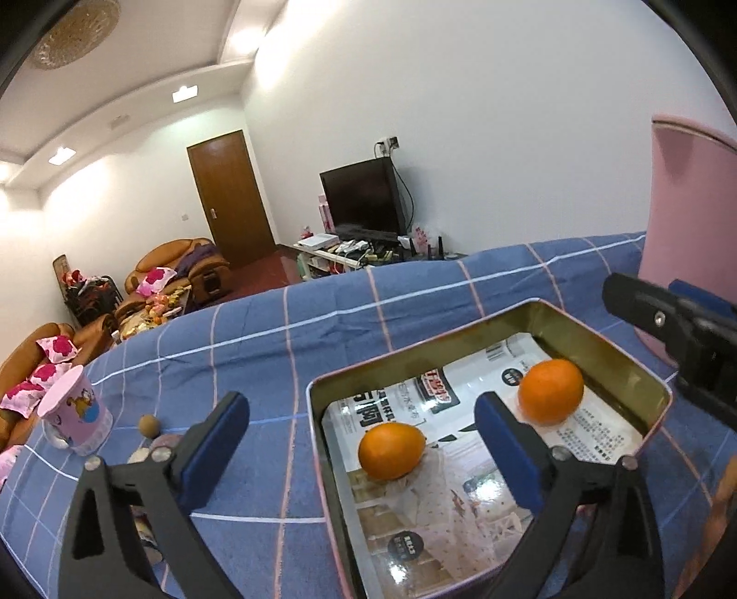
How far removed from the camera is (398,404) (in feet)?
0.656

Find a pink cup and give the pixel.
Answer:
[76,409]

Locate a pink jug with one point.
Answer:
(691, 221)

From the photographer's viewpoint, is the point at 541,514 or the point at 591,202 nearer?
the point at 541,514

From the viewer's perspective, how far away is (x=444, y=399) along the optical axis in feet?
0.646

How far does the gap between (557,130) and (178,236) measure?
4265 mm

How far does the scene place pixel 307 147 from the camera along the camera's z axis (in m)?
2.193

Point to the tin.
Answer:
(653, 382)

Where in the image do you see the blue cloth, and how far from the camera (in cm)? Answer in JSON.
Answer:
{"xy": [258, 349], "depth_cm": 25.9}

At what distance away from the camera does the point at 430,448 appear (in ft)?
0.544

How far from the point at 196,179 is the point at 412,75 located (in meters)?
3.520

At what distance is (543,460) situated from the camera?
0.061 metres

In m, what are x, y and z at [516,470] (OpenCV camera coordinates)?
(0.048, 0.047, 0.067)

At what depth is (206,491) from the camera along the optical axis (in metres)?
0.063

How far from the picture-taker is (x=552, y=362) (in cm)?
15.3

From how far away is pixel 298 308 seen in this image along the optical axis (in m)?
0.270

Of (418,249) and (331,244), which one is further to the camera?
(331,244)

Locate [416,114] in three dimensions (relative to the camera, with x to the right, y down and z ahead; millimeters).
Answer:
(281, -1007, 1131)

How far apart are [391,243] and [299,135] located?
1645mm

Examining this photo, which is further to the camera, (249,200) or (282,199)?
(249,200)

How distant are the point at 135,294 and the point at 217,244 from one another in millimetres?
1471

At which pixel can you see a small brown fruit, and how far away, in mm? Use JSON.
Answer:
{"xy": [149, 425], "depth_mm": 210}
